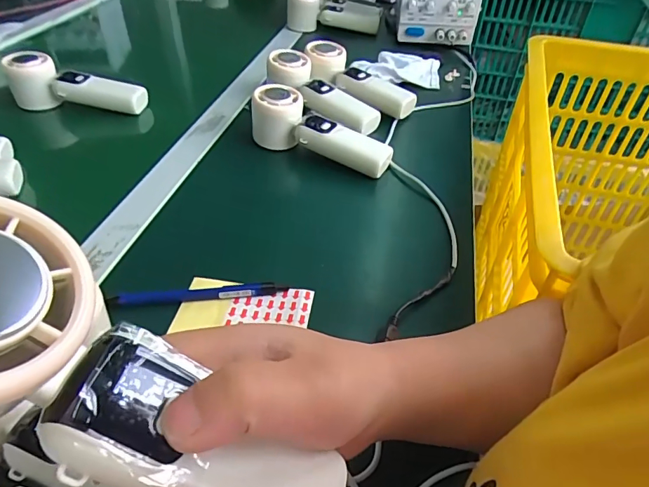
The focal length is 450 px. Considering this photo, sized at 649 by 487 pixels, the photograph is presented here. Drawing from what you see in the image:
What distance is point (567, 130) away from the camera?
0.678m

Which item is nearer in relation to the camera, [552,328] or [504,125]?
[552,328]

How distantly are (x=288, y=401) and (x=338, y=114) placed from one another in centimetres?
46.5

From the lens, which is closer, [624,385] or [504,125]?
[624,385]

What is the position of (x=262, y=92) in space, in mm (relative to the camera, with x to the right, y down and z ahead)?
(-68, -166, 498)

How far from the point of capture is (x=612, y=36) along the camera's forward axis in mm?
1009

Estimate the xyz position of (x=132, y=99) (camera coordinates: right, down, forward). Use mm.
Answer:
(-239, -180, 568)

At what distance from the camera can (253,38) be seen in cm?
125.2

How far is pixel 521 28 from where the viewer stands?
104.1cm

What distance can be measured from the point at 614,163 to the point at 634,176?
0.045 meters

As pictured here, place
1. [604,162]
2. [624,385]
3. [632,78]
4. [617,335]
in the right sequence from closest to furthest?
[624,385] < [617,335] < [632,78] < [604,162]

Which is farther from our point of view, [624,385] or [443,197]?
[443,197]

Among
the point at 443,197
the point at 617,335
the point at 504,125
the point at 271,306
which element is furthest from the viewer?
the point at 504,125

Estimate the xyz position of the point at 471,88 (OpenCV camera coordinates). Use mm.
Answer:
(221, -232, 672)

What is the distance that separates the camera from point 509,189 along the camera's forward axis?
58.9cm

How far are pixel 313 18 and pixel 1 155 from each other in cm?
58.0

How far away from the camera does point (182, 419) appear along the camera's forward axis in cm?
13.3

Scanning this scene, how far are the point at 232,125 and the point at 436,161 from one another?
258mm

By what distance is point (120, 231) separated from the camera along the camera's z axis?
0.408 m

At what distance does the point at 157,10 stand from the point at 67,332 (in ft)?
3.966

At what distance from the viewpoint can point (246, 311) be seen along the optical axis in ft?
1.134

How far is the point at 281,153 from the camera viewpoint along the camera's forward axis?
53.8 cm

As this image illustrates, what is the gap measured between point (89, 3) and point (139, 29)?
0.189 metres
